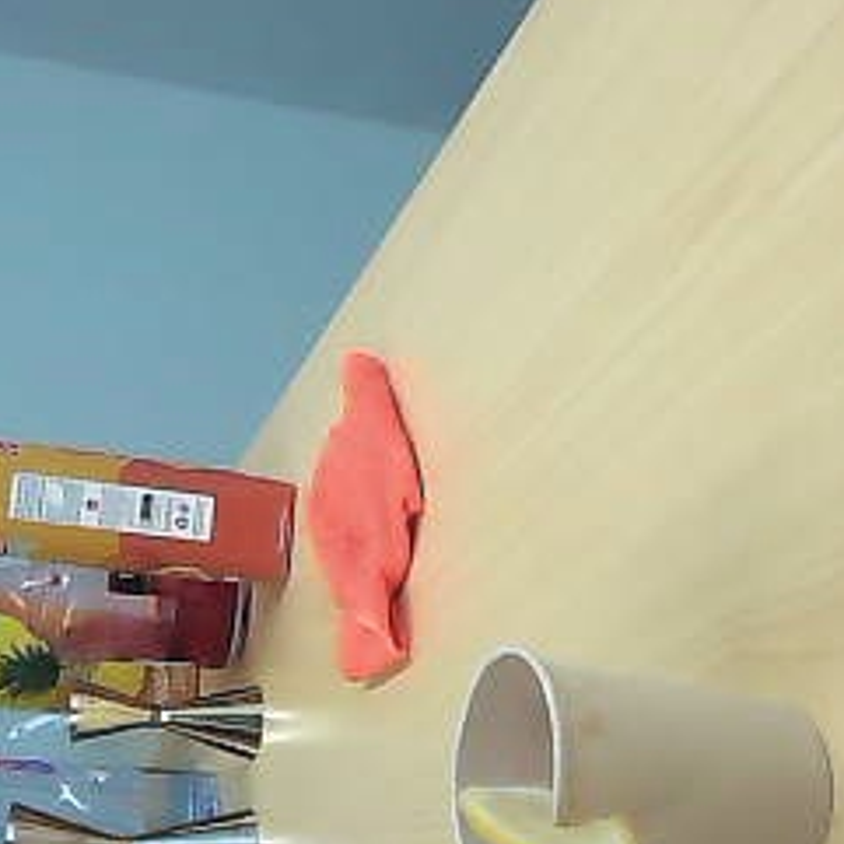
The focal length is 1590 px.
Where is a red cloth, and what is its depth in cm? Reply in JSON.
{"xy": [365, 499], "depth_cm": 86.8}
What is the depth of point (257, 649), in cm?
112.9
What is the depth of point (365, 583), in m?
0.85
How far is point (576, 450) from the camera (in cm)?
65.9
